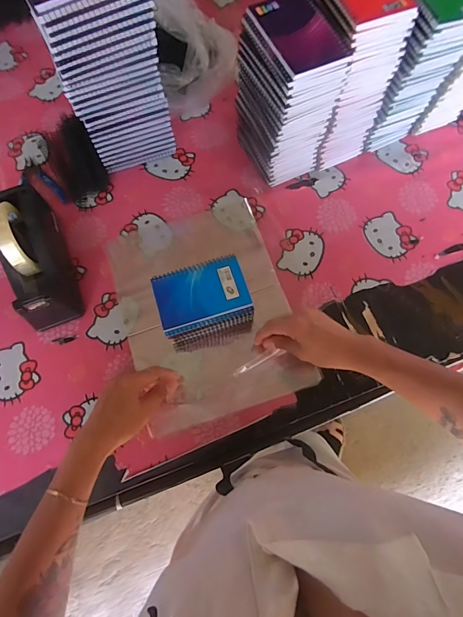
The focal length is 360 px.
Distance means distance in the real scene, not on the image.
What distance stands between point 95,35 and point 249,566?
22.23 inches

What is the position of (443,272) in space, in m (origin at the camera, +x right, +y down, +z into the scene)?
(0.344, -0.060, 0.600)

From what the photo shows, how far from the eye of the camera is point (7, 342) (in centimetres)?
56.2

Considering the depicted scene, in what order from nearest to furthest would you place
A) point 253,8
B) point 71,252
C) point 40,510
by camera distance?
point 40,510 < point 253,8 < point 71,252

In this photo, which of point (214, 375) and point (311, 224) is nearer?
point (214, 375)

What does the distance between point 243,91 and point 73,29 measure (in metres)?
0.24

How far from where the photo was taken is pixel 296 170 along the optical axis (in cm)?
63.3

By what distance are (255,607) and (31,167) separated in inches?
28.49

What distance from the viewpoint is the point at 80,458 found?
402 mm

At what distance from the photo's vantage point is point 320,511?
28.4cm

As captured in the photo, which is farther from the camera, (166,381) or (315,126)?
(315,126)

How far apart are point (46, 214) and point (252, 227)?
329 mm

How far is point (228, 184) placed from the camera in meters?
0.64

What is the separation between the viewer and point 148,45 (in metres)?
0.46

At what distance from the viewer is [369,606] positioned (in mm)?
199

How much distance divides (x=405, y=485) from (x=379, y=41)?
1.39m

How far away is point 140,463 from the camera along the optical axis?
20.01 inches

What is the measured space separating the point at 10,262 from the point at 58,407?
217 mm

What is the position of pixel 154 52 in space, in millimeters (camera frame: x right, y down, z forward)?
(-103, -343, 474)

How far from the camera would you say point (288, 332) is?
18.92 inches

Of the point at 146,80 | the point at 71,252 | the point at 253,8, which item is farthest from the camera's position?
the point at 71,252

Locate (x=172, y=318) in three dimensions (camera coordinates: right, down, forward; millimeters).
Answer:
(-83, 13, 508)

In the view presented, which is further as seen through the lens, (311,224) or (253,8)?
(311,224)
